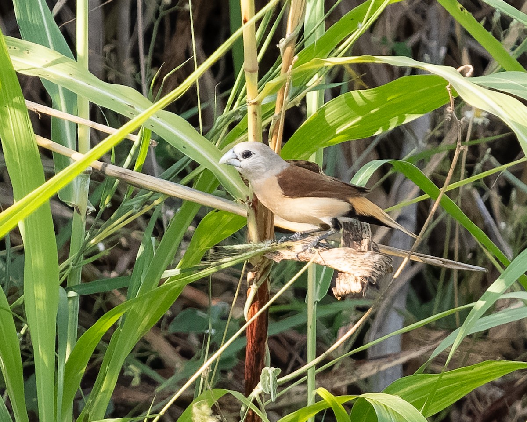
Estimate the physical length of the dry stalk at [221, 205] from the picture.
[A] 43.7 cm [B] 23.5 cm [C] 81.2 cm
[B]
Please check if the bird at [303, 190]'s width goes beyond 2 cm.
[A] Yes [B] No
[A]
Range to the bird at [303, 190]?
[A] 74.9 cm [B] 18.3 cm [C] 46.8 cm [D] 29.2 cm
[C]
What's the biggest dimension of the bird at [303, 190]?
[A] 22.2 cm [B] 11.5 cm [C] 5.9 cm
[B]
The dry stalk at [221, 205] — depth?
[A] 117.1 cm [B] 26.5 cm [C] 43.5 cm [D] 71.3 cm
[C]
